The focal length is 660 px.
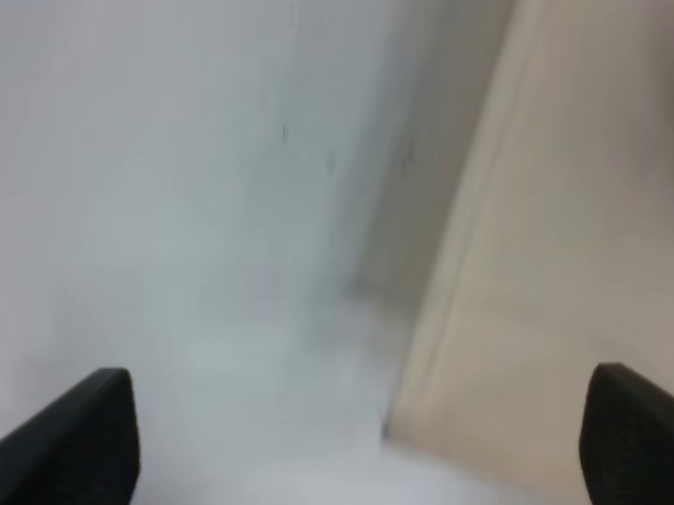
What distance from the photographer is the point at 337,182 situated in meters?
0.292

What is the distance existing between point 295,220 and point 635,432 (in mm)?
212

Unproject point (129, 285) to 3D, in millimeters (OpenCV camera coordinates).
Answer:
(-95, 15, 307)

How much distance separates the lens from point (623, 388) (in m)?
0.107

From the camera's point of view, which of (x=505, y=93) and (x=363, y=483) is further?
(x=363, y=483)

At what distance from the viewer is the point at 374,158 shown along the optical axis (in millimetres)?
288

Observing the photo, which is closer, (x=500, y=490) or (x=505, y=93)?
(x=505, y=93)

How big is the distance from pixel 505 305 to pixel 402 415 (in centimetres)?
7.5

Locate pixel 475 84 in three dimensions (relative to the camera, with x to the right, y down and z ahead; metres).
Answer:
(0.058, -0.070, 0.278)

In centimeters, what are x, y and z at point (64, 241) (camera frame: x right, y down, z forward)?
(-12.2, -0.5, 30.1)

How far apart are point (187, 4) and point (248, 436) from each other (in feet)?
0.660

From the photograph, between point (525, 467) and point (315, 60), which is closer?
point (315, 60)

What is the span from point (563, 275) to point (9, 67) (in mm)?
256

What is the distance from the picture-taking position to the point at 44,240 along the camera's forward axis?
301mm

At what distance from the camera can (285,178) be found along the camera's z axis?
0.956 feet

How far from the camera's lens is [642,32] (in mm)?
273

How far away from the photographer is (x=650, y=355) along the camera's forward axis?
0.318 meters

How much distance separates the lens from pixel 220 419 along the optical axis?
0.328 m

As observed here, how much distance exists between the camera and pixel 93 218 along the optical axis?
29.7 centimetres

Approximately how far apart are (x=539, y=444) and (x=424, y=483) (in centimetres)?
6.1

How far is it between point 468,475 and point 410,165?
163 millimetres
